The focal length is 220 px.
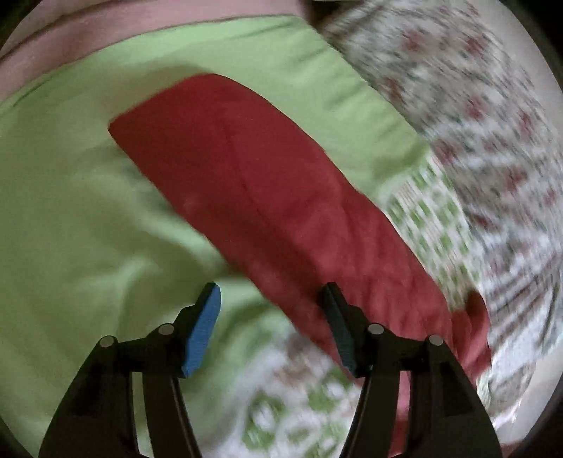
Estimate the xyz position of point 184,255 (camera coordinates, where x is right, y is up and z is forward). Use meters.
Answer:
(-0.053, -0.016, 0.126)

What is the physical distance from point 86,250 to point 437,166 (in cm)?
44.8

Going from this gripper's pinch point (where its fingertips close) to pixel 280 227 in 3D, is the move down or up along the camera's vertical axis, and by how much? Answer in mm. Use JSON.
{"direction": "up", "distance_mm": 36}

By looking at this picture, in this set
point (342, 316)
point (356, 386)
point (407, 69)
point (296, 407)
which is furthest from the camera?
point (407, 69)

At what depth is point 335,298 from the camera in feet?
0.33

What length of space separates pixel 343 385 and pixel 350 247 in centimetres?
11.5

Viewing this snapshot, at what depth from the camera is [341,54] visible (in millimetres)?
271

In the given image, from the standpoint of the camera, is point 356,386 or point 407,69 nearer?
point 356,386

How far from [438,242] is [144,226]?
0.41m

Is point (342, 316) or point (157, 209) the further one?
point (157, 209)

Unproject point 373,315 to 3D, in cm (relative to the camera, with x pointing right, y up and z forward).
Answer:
(7.5, -6.3, 13.9)

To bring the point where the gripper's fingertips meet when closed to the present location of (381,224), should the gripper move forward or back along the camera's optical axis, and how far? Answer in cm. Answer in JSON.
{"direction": "forward", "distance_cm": 3.6}

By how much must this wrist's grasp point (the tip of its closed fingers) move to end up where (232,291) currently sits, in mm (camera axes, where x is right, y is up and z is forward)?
(-25, -4, 4)

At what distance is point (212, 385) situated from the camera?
97 mm

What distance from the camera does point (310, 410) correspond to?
116mm

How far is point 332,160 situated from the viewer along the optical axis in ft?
0.75

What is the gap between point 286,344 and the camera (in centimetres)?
13.9

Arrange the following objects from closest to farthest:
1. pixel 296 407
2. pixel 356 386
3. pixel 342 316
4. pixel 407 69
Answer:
pixel 342 316 → pixel 296 407 → pixel 356 386 → pixel 407 69

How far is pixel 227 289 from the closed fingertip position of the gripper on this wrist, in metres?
0.03

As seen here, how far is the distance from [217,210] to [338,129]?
0.699ft

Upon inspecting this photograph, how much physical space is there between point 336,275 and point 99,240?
0.497ft

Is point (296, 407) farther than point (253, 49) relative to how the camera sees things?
No

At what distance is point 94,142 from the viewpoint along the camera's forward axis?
0.351 feet

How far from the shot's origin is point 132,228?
0.11 m

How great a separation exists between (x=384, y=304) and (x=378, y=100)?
12.26 inches

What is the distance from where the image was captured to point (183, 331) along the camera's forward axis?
0.243 feet

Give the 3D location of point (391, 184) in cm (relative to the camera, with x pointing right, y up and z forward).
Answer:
(17.2, 6.6, 27.4)
